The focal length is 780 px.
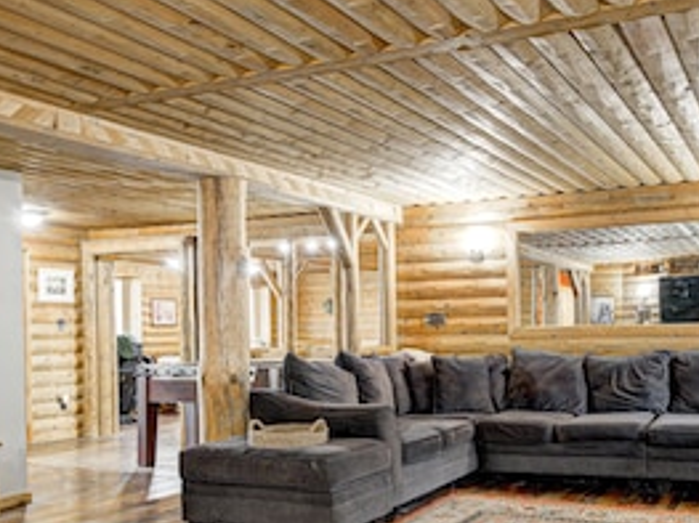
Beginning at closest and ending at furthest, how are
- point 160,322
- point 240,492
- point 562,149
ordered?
1. point 240,492
2. point 562,149
3. point 160,322

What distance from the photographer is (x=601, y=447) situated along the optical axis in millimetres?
5051

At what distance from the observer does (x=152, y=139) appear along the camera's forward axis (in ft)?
16.6

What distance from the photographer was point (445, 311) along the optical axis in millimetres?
7565

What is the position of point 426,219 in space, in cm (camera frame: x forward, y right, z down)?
(772, 80, -40)

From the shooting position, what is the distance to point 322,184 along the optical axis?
6715mm

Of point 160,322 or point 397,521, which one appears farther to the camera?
point 160,322

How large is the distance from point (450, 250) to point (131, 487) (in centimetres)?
356

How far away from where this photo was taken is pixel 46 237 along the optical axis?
30.0ft

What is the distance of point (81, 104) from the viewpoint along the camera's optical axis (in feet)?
14.8

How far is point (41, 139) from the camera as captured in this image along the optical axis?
449 centimetres

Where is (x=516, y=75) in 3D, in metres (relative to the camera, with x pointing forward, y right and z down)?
(3.89, 0.85, -0.92)

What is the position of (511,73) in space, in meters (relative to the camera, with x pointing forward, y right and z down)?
(3.85, 0.82, -0.92)

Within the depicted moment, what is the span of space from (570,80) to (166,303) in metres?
10.3

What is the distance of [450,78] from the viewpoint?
3.95m

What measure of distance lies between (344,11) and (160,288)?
34.7ft

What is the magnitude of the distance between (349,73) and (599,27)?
123 cm

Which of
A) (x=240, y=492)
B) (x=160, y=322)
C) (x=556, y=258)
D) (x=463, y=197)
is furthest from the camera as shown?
(x=160, y=322)

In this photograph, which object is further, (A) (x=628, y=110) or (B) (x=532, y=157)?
(B) (x=532, y=157)

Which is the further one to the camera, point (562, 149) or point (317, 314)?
point (317, 314)

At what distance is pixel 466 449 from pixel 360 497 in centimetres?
147

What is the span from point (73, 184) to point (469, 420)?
150 inches

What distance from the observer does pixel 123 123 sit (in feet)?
16.1
